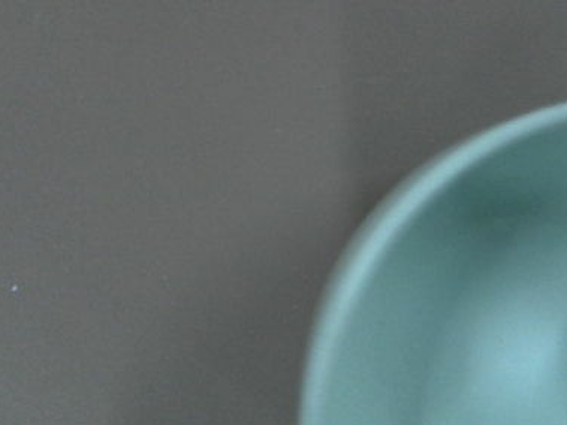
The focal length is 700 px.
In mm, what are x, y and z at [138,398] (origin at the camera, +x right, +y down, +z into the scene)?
(-38, 49, 188)

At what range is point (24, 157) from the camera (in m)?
0.17

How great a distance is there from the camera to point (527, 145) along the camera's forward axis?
0.17m

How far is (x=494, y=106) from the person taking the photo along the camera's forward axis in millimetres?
190

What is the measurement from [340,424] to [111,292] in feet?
0.22

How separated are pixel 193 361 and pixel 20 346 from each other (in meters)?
0.04

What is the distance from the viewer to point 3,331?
0.18m

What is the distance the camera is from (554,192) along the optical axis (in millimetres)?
181

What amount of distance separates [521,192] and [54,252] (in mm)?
121

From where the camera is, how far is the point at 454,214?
181 mm

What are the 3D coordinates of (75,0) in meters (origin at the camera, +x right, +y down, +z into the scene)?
(-0.052, -0.052, 0.169)

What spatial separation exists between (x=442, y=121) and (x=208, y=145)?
0.06 metres

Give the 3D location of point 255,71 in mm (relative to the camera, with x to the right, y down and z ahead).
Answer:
(-7, -37, 178)

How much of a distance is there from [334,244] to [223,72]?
2.15 inches

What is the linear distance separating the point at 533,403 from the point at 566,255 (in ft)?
0.14

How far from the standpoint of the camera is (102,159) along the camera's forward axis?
0.18 m

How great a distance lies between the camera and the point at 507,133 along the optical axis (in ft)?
0.56

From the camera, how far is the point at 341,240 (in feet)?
0.62
